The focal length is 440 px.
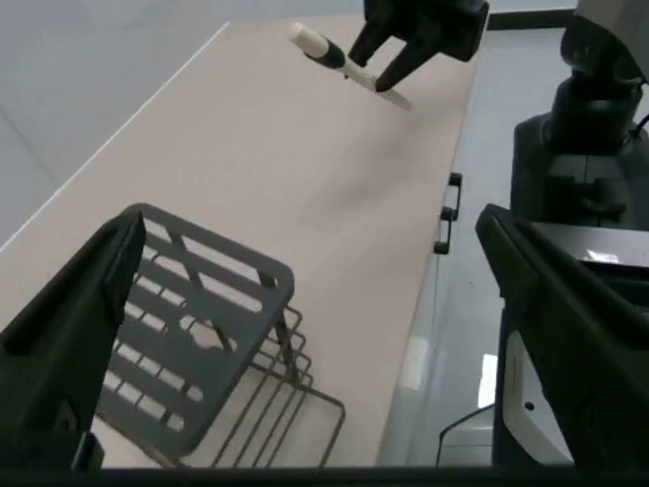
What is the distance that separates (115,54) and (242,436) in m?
0.675

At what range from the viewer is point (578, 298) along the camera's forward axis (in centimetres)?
9.5

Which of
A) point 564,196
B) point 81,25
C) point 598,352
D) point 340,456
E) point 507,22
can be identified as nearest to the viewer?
point 598,352

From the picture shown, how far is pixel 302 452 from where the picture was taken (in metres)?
0.364

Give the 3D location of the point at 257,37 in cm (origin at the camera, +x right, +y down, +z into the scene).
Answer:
(-15.2, -46.0, 97.2)

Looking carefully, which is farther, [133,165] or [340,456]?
[133,165]

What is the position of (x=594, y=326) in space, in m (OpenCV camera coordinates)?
(0.050, 0.016, 0.087)

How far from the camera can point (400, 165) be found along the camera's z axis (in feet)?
1.985

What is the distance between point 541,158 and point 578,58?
0.118 metres

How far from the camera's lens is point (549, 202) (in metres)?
0.516

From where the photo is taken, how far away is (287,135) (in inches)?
27.13

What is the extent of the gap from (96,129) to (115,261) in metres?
0.730

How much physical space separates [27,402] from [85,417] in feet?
0.077

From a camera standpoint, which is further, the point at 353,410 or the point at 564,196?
the point at 564,196

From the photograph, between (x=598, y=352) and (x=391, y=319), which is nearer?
(x=598, y=352)

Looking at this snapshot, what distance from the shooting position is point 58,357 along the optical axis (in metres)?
0.073

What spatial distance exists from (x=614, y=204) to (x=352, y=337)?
0.308 meters

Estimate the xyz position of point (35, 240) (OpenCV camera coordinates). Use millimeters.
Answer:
(-418, -5, 595)

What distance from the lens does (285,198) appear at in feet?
1.931

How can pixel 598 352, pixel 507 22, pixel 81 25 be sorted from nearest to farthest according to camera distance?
pixel 598 352, pixel 81 25, pixel 507 22

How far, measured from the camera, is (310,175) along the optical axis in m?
0.616

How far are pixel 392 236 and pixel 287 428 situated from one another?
0.811 ft

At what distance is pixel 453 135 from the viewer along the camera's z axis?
0.634m
